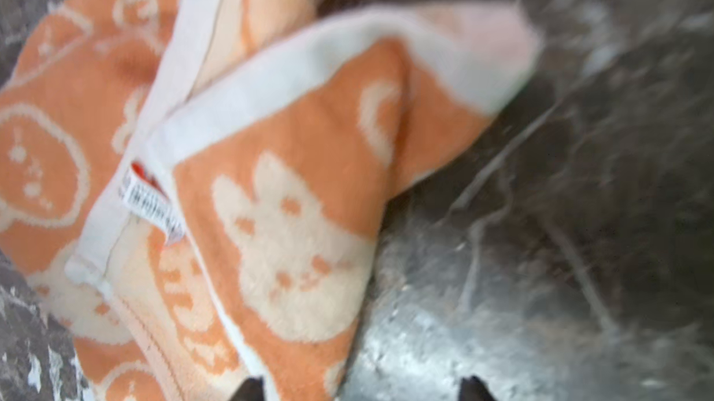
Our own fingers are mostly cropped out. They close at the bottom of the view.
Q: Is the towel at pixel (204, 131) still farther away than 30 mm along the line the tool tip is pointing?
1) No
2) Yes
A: 2
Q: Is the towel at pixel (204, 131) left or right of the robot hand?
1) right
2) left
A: 2
